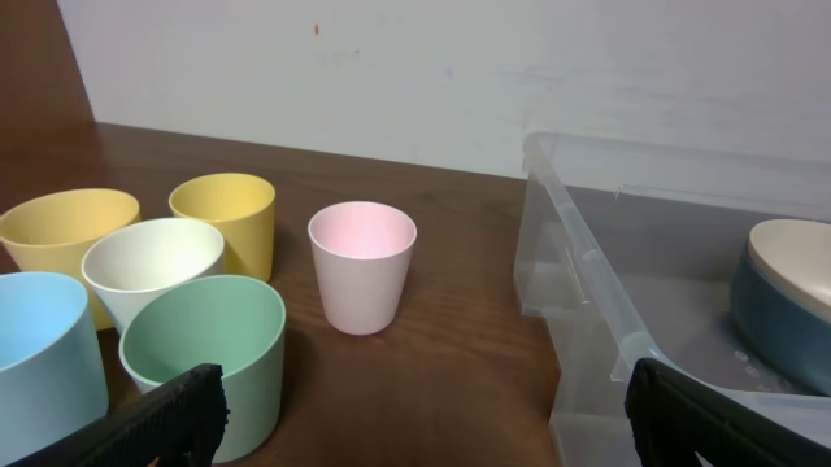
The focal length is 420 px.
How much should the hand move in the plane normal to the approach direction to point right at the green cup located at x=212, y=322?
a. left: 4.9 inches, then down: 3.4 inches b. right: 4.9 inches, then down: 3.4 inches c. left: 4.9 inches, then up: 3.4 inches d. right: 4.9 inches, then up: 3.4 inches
a.
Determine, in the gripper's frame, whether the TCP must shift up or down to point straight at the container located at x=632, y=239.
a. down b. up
a.
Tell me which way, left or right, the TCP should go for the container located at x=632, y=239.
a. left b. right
b.
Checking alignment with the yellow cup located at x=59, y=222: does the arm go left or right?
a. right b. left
b.
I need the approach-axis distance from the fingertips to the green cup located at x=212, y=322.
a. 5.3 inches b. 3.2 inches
a.
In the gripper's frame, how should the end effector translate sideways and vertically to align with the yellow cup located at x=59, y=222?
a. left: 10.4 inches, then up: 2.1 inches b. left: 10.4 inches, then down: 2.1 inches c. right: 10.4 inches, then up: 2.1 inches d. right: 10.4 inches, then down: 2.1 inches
b.
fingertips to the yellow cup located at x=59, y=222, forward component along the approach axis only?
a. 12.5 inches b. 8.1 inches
b.
